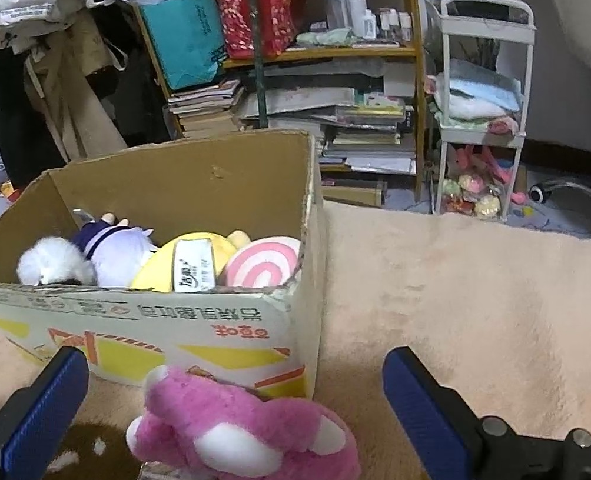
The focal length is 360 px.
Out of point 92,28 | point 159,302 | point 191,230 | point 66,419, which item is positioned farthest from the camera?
point 92,28

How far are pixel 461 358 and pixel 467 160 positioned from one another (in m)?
0.848

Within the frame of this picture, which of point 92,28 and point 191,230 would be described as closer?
point 191,230

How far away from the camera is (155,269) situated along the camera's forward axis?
239mm

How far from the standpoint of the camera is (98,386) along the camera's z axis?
0.228 meters

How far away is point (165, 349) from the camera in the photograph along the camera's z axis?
0.176 metres

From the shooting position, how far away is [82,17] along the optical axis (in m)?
0.752

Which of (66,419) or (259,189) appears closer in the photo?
(66,419)

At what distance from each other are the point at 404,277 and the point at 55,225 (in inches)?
12.32

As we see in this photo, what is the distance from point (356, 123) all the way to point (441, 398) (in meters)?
0.906

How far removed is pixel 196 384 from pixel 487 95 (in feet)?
2.564

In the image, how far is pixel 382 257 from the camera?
300 millimetres

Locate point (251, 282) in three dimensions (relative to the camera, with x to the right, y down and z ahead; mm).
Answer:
(-24, 23, 198)

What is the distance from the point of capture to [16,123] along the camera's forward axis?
0.746 meters

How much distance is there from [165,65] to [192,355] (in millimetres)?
870

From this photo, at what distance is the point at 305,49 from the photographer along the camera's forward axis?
31.42 inches

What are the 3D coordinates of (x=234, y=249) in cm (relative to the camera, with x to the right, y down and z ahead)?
(-4.4, 0.7, 26.4)

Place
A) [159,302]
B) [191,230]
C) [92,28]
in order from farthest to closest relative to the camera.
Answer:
1. [92,28]
2. [191,230]
3. [159,302]

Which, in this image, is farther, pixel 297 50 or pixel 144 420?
pixel 297 50

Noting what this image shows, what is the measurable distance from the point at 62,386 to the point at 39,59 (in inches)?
40.07

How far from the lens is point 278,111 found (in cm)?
92.3

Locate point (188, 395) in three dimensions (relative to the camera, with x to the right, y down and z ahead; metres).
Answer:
(-0.047, 0.071, 0.150)

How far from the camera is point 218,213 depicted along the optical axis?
11.48 inches
